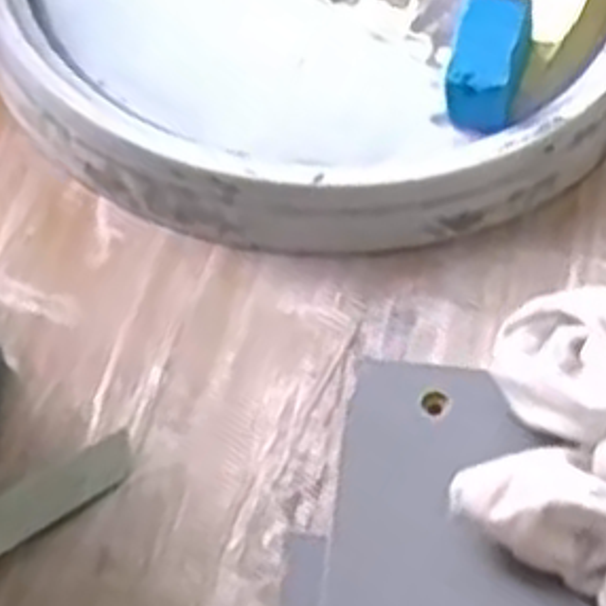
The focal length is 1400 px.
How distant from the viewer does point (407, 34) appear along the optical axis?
0.598 m

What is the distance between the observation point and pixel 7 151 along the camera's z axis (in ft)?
1.935

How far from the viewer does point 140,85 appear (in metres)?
0.578

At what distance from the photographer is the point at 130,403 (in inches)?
20.34

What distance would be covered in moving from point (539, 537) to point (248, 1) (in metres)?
0.329

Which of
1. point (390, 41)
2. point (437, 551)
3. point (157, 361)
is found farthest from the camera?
point (390, 41)

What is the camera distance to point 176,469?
50.3cm

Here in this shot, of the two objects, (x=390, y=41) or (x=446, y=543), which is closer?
(x=446, y=543)

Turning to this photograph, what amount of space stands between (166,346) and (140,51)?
13.6 centimetres

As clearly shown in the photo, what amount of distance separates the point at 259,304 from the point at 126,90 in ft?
0.359

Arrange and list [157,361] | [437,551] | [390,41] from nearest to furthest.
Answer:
1. [437,551]
2. [157,361]
3. [390,41]

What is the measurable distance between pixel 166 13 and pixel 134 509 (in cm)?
22.7

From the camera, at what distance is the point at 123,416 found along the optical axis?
513 millimetres

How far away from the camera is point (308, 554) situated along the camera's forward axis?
402 mm

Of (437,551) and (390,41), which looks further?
(390,41)

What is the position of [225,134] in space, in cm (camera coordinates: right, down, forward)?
(-3.1, -6.7, 56.0)

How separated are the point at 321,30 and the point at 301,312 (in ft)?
0.444

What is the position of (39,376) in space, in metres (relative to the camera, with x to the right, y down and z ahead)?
(-0.096, 0.027, 0.523)

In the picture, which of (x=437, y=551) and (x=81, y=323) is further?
(x=81, y=323)

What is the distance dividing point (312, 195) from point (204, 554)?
0.143 metres

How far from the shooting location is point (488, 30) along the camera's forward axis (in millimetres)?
562

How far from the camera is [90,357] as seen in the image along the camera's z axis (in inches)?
20.78

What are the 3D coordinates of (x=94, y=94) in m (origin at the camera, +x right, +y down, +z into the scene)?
(-0.082, -0.083, 0.562)
